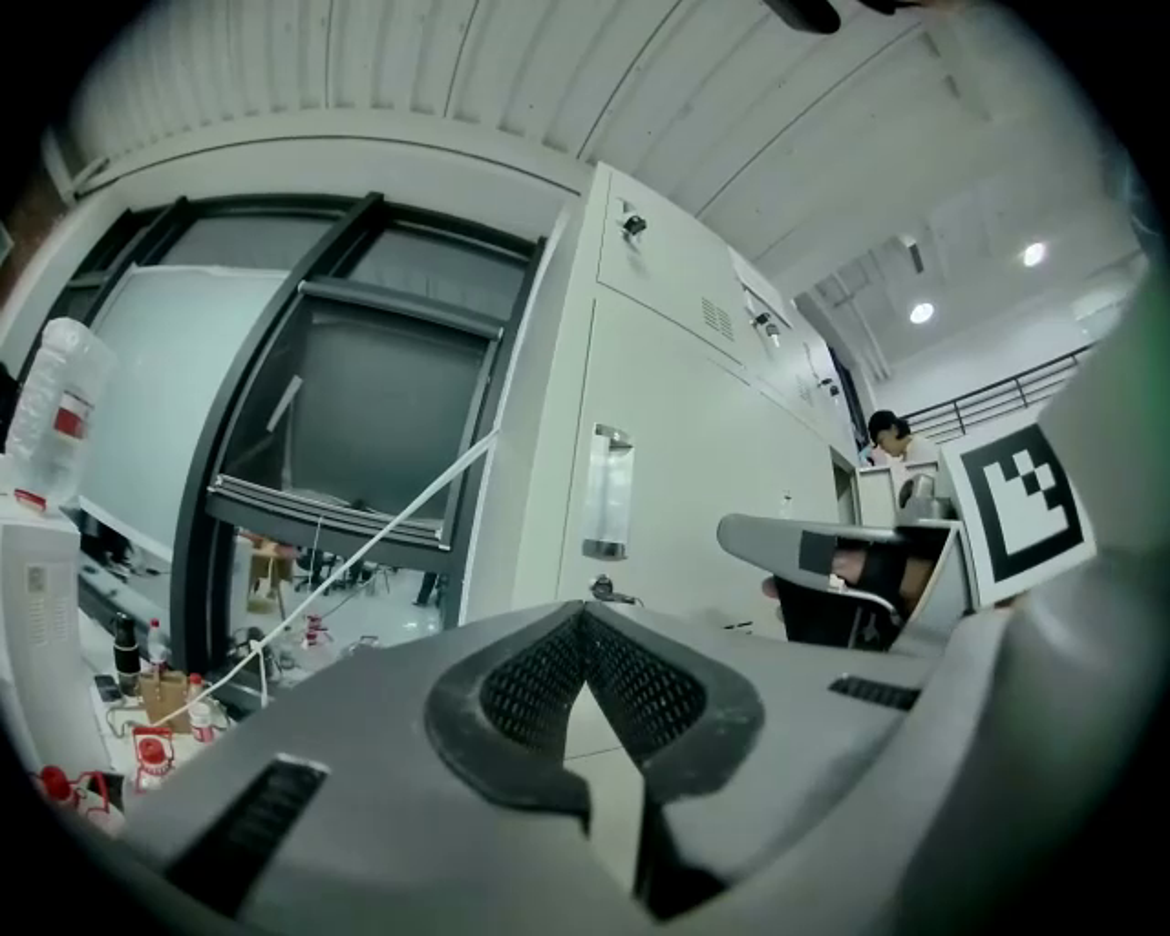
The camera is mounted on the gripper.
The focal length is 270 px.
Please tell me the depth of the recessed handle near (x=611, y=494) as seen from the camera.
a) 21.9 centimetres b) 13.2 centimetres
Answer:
a
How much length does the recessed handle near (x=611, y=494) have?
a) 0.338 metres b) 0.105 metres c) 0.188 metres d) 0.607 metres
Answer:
b
